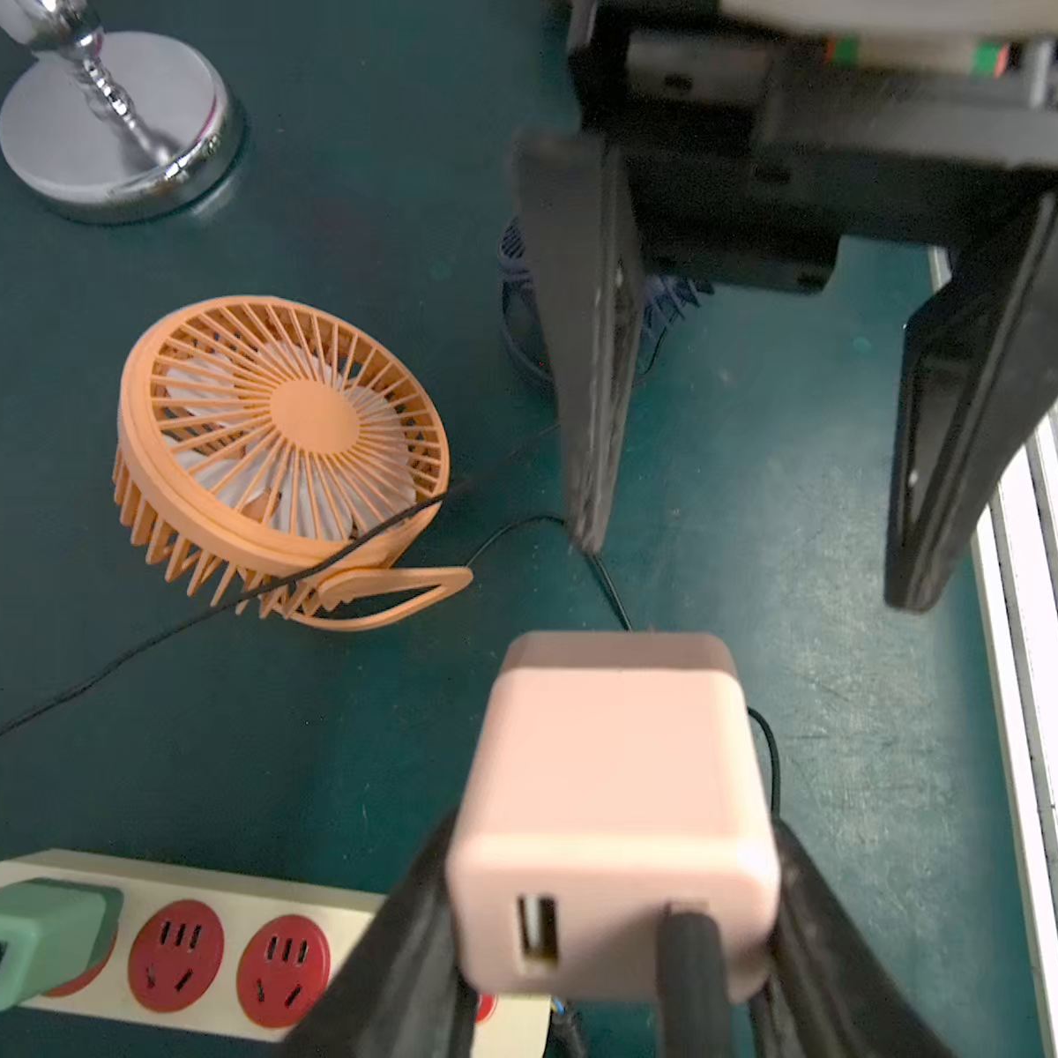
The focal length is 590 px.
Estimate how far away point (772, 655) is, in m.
0.323
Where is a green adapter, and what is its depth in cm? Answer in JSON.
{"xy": [51, 920], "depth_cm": 21.3}
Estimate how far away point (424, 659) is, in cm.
31.1
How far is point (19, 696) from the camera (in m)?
0.296
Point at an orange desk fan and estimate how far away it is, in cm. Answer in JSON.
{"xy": [280, 428], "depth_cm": 24.6}
